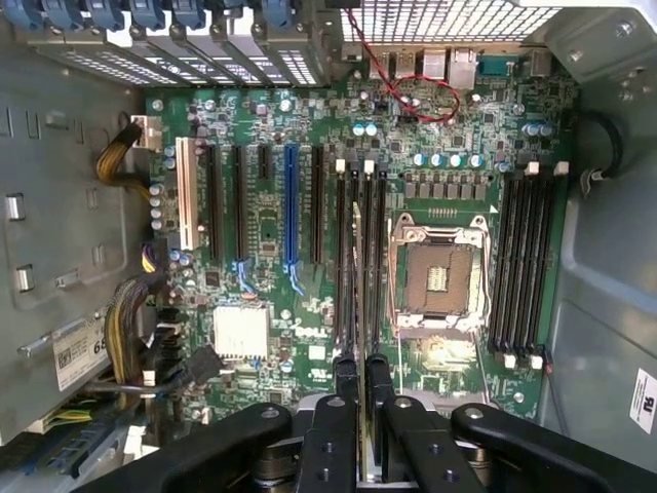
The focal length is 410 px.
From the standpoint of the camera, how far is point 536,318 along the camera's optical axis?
1.032 ft

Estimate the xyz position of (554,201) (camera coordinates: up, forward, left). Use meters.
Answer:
(0.037, 0.300, -0.170)

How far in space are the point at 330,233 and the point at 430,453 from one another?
245 mm

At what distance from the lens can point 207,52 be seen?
21.7 cm

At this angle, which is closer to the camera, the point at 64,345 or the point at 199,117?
the point at 64,345

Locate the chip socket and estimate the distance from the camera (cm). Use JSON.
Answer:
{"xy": [440, 278], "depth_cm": 31.8}

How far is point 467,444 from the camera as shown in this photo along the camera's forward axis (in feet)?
0.318

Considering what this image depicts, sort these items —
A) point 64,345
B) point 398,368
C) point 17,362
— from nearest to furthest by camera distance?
point 17,362, point 64,345, point 398,368

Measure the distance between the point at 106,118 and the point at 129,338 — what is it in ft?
0.496

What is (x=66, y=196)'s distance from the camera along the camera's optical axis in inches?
9.52

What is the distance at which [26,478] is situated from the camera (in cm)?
26.5

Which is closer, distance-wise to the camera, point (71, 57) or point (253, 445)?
point (253, 445)

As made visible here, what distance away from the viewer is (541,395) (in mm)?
326

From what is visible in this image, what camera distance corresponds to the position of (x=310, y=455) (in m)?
0.081

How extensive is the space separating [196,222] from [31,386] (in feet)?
0.497

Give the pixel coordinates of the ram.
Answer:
(358, 289)

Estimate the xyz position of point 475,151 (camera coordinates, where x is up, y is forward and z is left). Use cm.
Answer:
(7.4, 29.8, -11.0)

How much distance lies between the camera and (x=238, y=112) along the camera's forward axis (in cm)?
30.7

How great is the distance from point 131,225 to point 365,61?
214mm
